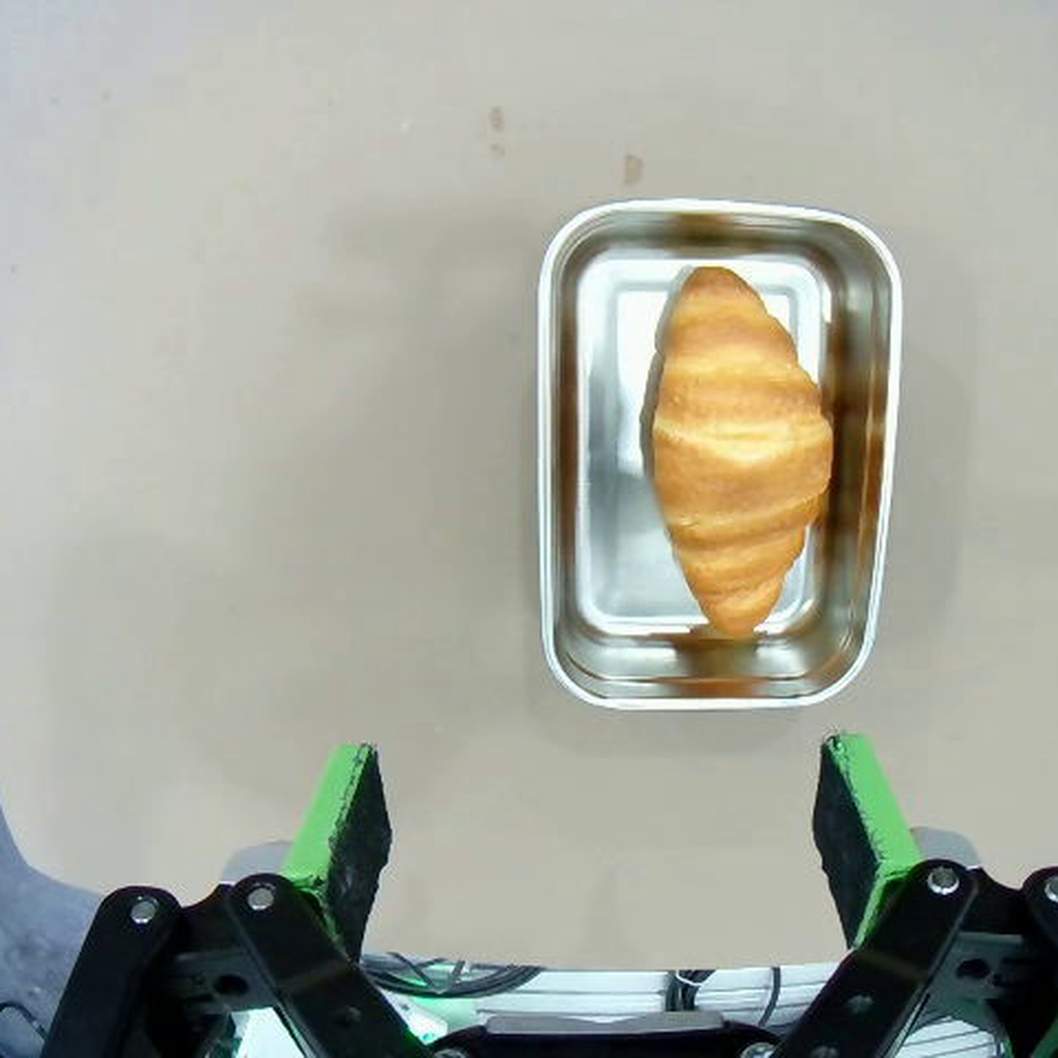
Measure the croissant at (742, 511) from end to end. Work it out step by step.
Physical size ≈ 14.0 cm
Endpoints: (742, 283), (742, 635)
Size in the image = 635 - 283 = 352 px
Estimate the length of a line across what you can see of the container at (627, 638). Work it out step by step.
Physical size ≈ 12.9 cm
Endpoints: (538, 455), (891, 455)
Size in the image = 891 - 538 = 353 px
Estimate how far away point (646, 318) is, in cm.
31.1
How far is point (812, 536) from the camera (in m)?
0.331
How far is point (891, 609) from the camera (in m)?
0.344
